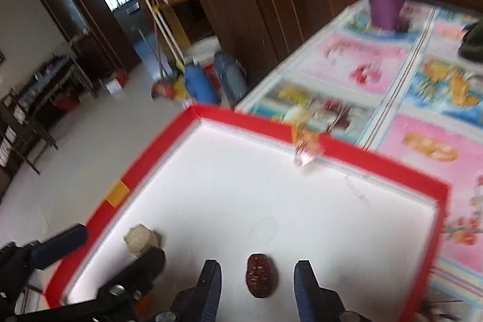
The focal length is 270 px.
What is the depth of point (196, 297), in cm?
9.0
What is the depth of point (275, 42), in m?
1.258
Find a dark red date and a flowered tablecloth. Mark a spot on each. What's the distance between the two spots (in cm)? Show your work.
Dark red date: at (261, 276), depth: about 15.9 cm
Flowered tablecloth: at (478, 182), depth: about 16.2 cm
Gap in the image plane: about 18.6 cm
Depth gap = 16.2 - 15.9 = 0.3 cm
Straight-line distance = sqrt(gap in the image plane^2 + depth gap^2) = sqrt(18.6^2 + 0.3^2) = 18.6 cm
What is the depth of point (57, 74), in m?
2.288
